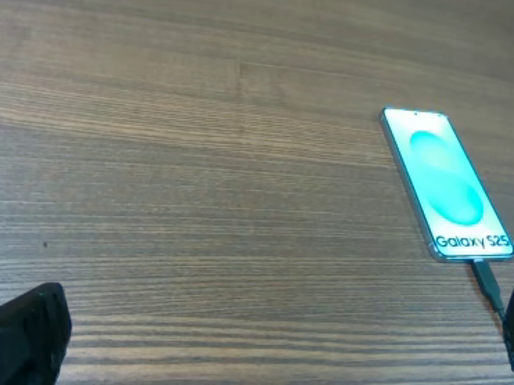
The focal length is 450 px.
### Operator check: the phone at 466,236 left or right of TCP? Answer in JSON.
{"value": "right"}

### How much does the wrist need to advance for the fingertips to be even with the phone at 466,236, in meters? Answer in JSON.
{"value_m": 0.193}

